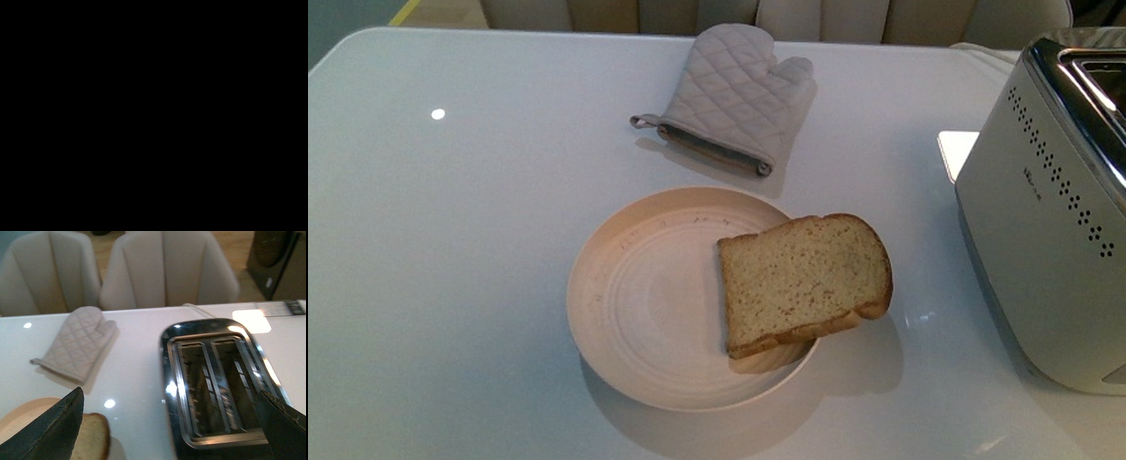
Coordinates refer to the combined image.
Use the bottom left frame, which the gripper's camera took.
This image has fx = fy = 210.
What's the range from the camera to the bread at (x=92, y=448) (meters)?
I'd say 0.349 m.

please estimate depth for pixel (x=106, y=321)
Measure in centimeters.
Maybe 63.1 cm.

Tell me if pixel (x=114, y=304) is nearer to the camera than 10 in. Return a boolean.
false

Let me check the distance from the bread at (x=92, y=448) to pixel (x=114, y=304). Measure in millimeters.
The distance is about 502 mm.

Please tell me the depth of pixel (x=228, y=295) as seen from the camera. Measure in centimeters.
Approximately 73.5 cm.

